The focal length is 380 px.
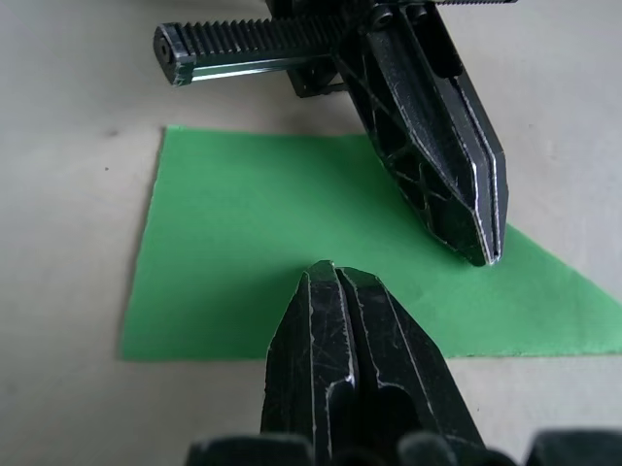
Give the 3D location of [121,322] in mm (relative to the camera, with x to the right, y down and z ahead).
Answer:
(-46, 23, 92)

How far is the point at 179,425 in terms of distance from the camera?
0.270 ft

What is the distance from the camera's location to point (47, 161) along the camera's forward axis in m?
0.110

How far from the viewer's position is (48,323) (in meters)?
0.090

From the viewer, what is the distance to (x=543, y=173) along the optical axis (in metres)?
0.137

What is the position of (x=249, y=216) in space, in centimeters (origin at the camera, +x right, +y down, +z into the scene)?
(-1.8, -0.4, 11.0)

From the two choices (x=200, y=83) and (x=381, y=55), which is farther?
(x=200, y=83)

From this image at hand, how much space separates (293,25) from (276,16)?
0.81 inches

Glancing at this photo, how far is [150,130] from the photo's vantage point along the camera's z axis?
0.391 ft

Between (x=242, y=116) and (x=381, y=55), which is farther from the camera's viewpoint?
(x=242, y=116)

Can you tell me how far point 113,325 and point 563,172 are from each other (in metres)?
0.156

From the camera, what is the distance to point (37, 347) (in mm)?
87

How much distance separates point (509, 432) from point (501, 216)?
55 mm

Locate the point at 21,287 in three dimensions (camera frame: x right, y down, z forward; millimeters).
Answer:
(-71, 14, 92)

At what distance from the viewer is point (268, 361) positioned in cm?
6.8

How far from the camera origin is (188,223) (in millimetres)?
106

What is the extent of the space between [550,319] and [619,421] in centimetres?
2.8

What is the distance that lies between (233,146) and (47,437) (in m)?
0.088

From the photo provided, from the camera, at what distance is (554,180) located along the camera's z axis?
136 millimetres

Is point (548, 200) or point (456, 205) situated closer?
point (456, 205)

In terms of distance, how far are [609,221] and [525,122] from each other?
1.92 inches
